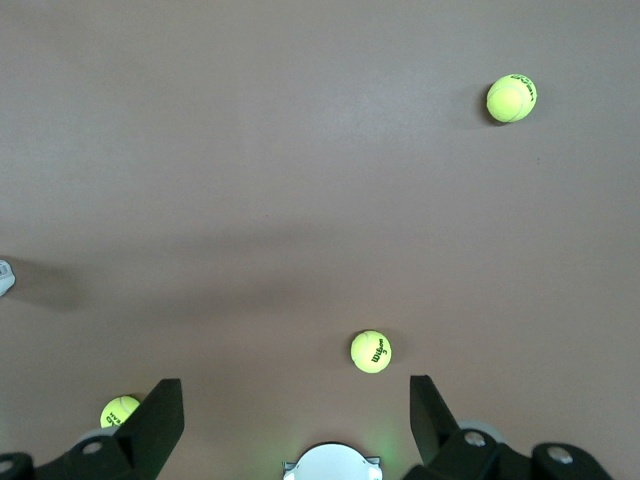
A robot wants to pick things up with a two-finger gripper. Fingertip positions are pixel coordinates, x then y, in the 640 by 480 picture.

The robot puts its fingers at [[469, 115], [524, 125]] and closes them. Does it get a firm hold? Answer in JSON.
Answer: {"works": false, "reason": "slips"}

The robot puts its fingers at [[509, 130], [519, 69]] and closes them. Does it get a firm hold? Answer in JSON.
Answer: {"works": true}

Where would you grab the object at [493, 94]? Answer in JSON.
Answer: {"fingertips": [[502, 70], [514, 128]]}

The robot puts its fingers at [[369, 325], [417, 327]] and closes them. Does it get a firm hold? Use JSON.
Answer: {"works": false, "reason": "misses"}

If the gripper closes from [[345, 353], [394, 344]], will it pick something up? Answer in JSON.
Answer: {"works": true}

